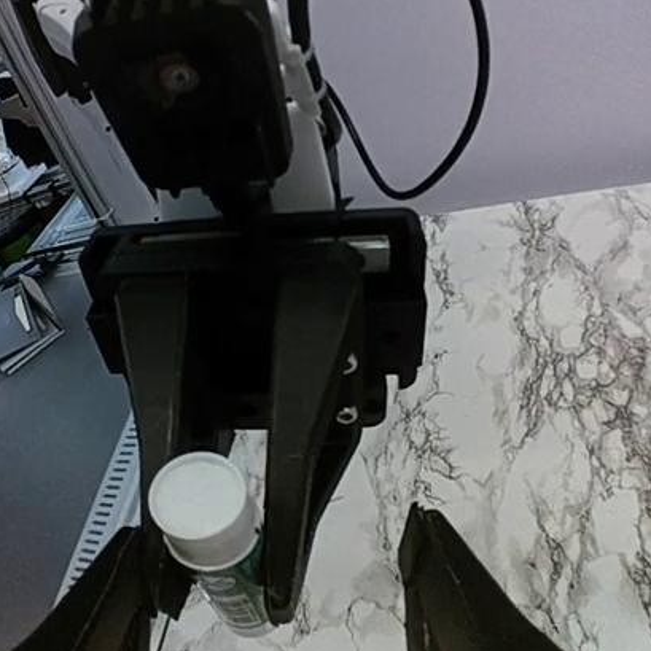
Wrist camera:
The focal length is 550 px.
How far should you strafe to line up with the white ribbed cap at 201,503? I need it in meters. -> Left: 0.011 m
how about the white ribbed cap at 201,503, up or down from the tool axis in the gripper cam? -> Up
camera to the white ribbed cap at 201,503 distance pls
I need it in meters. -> 0.089 m
